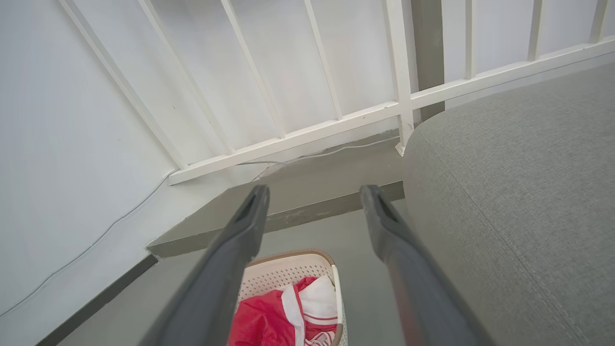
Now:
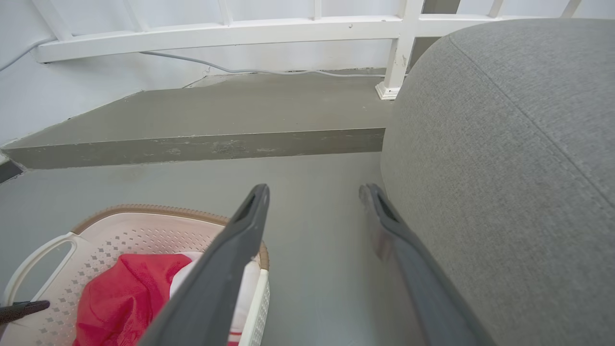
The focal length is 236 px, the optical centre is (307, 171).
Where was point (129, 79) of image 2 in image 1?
[220, 182]
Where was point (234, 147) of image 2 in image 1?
[300, 216]
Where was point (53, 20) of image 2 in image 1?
[177, 158]
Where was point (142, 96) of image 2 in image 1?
[229, 192]
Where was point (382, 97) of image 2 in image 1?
[401, 154]
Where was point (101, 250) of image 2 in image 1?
hidden
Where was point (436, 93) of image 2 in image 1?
[415, 164]
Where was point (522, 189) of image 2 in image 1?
[450, 210]
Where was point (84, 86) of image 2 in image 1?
[194, 194]
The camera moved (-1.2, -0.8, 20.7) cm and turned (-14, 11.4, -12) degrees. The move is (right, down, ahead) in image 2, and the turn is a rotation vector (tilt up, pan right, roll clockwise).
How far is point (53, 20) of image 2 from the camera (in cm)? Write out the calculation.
Same point in image 1: (177, 158)
Lens distortion: too large to triangulate
Depth by eye ~ 48.2 cm
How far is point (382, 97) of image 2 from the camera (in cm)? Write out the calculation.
Same point in image 1: (401, 154)
Lens distortion: small
Without the rotation = (401, 154) rotated by (14, -11.4, 12) degrees = (360, 112)
Parallax in x = 360 - 382 = -22 px
Pixels from centre = 360 - 307 = 53 px
Depth = (focal length * move right - pixels from centre * move ahead) / parallax = (236 * (-1.2) - 53 * 20.7) / (-22) = (-283.2 - 1097.1) / (-22) = -1380.3 / (-22) = 62.7 cm
